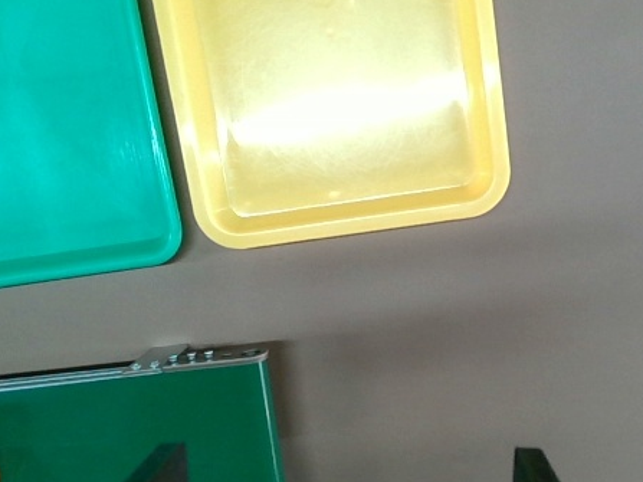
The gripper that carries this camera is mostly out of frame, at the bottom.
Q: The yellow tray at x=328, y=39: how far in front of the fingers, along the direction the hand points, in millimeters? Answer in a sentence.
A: Counting only the direction the gripper points, the yellow tray at x=328, y=39 is ahead of the jaw tips by 327 millimeters.
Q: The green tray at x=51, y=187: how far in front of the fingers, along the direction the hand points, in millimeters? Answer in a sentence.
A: Counting only the direction the gripper points, the green tray at x=51, y=187 is ahead of the jaw tips by 332 millimeters.
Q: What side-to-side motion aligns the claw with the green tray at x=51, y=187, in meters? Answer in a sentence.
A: The side-to-side move that centers the gripper on the green tray at x=51, y=187 is 0.283 meters to the left.
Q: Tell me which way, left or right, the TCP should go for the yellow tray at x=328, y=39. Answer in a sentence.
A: To grasp the yellow tray at x=328, y=39, the jaws have to slide left.
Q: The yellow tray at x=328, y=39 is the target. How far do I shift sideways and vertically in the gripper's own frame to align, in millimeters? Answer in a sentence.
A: Move the gripper 39 millimeters to the left and 206 millimeters up.
